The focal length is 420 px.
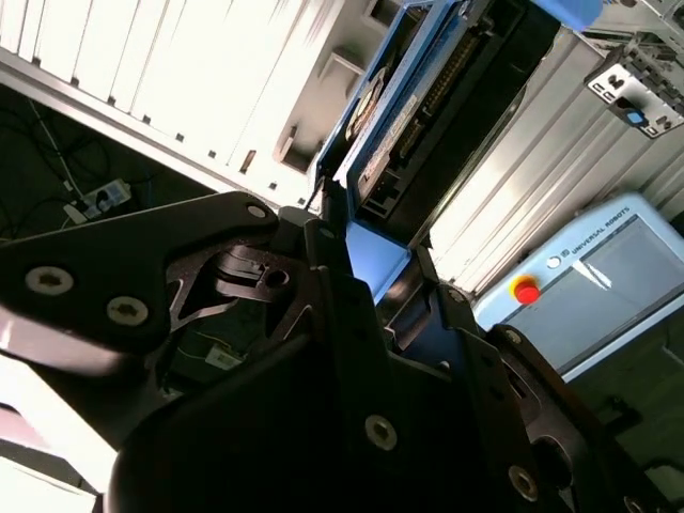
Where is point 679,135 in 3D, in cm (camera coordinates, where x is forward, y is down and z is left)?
(49.0, -14.0, -39.7)

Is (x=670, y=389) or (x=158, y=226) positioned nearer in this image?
(x=158, y=226)

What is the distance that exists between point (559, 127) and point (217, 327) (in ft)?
4.716

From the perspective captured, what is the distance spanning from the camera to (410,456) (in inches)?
2.57

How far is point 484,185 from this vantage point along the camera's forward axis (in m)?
0.518

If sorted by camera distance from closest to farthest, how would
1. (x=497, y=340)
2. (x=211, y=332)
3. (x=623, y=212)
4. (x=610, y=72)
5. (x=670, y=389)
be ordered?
1. (x=497, y=340)
2. (x=610, y=72)
3. (x=623, y=212)
4. (x=211, y=332)
5. (x=670, y=389)

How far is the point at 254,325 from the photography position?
5.391ft

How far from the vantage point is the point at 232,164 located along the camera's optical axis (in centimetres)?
50.1

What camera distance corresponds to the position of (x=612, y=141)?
1.617 ft

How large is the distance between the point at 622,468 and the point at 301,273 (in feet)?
0.274

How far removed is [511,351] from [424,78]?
83 millimetres

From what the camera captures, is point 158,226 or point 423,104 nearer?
point 158,226

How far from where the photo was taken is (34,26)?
42.3cm

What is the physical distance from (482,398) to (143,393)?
0.205ft

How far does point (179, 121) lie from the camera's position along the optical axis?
18.70 inches

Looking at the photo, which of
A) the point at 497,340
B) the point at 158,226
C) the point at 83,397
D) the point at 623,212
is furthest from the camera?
the point at 623,212

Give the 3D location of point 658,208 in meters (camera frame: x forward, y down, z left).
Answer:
(0.536, -0.058, -0.408)

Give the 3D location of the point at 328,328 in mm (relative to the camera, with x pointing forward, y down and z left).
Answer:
(81, 14, 2)

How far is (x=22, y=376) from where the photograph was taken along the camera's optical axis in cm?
6.2

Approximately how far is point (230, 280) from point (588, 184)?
0.540 m

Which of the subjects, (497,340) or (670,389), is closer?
(497,340)

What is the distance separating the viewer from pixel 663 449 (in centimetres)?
209.6

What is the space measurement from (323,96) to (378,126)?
336 mm
